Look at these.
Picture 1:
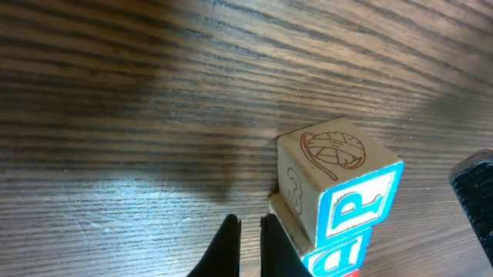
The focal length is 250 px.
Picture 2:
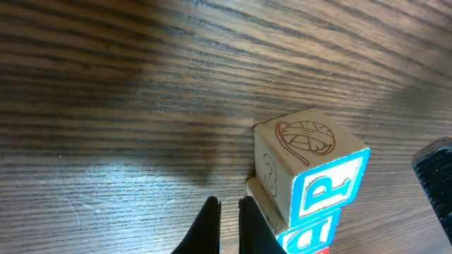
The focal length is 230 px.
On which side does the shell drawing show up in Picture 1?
right

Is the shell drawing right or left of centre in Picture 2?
right

